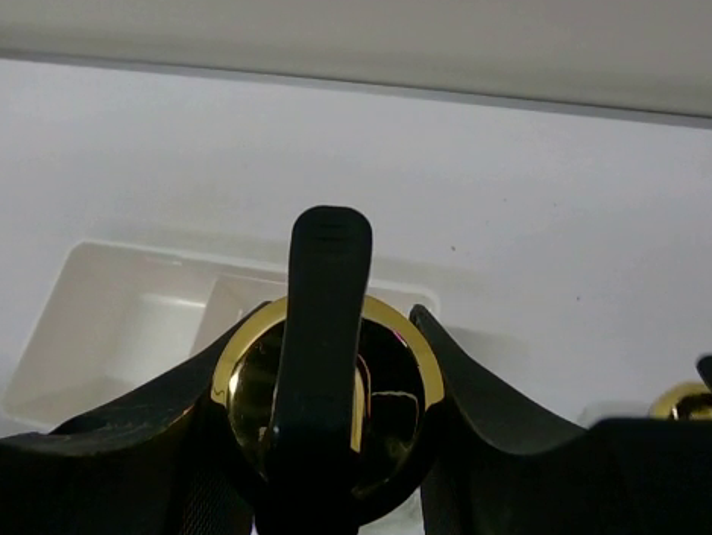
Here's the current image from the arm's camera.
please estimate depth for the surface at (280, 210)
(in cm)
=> 55.9 centimeters from the camera.
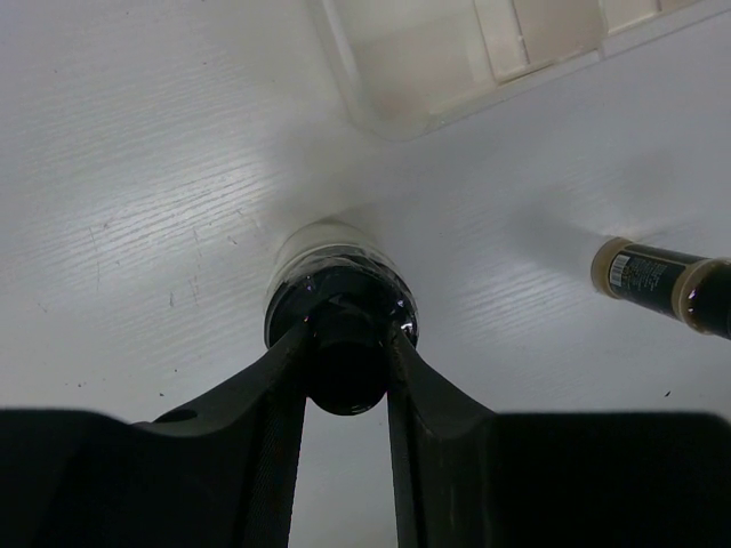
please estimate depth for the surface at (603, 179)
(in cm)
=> 28.3 centimeters from the camera.
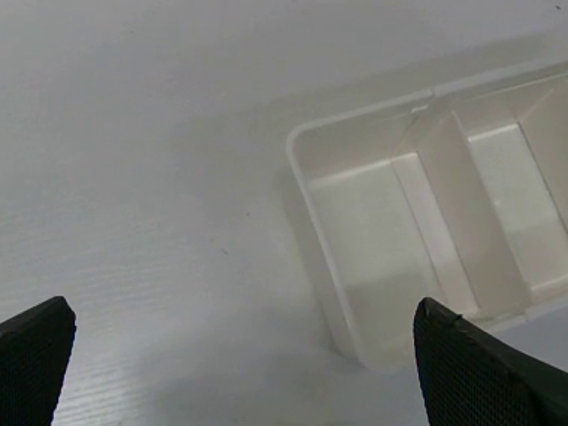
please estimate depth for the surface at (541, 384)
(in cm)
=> 8.9 centimeters from the camera.
